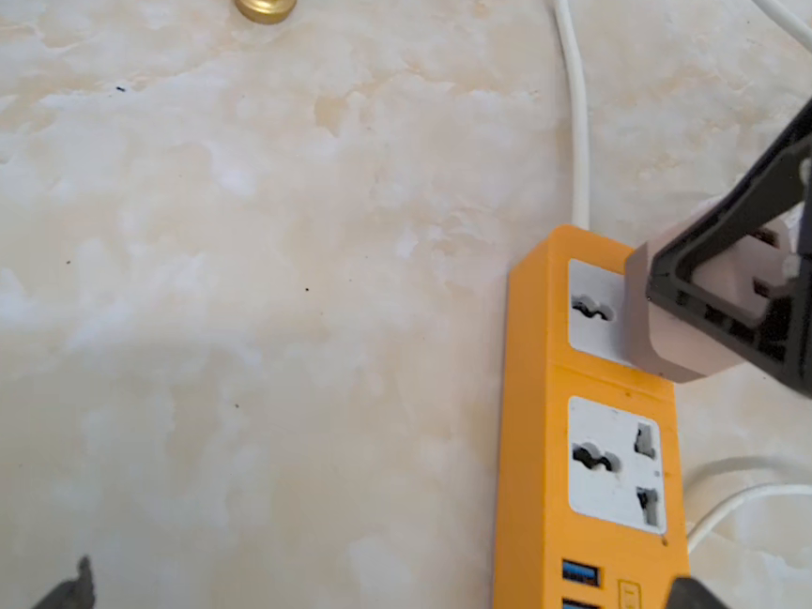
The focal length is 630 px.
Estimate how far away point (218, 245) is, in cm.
22.9
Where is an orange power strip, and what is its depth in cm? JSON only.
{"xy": [593, 558], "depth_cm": 17.6}
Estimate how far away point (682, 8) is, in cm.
38.2
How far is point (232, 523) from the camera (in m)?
0.19
